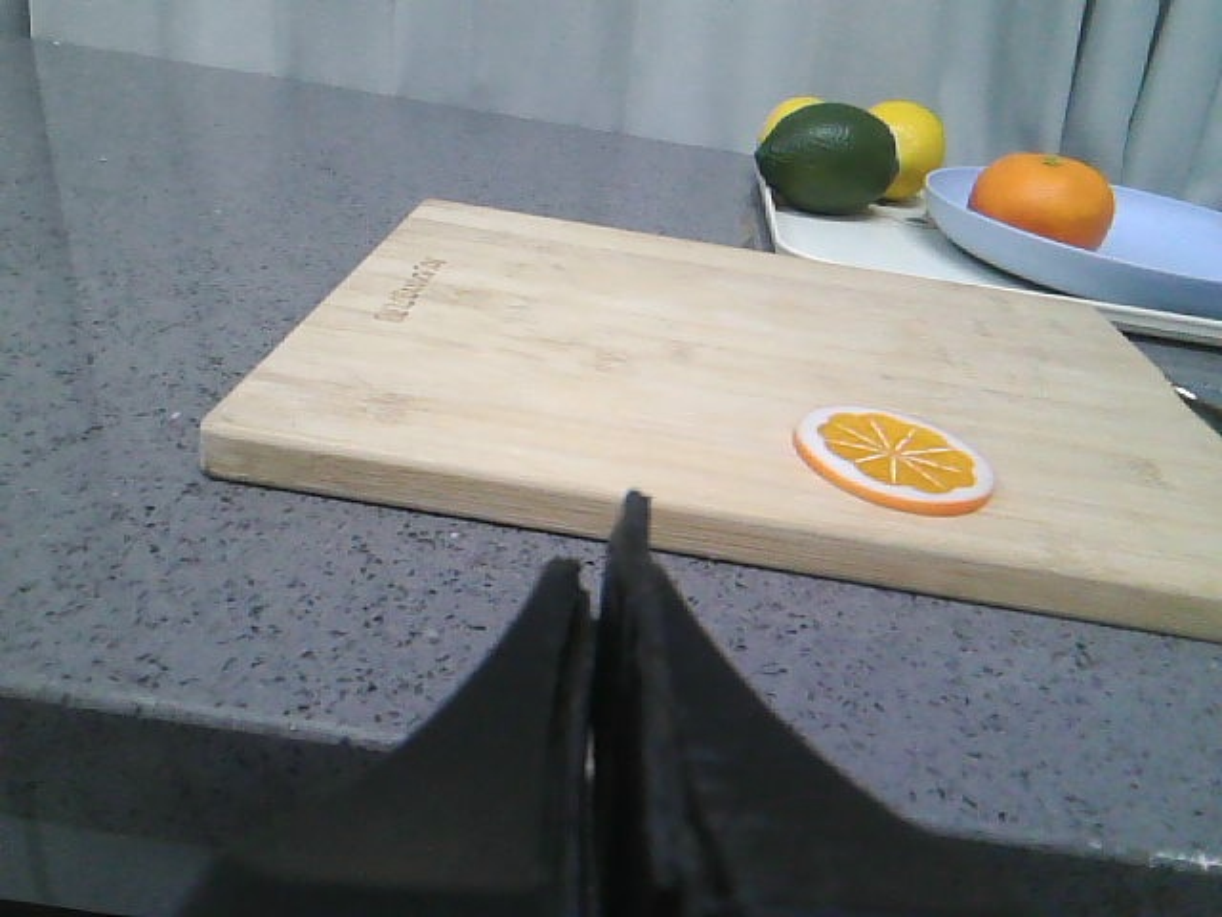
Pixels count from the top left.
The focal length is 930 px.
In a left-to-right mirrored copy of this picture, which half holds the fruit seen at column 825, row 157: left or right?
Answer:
left
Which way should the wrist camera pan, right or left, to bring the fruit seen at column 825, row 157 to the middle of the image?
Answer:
right
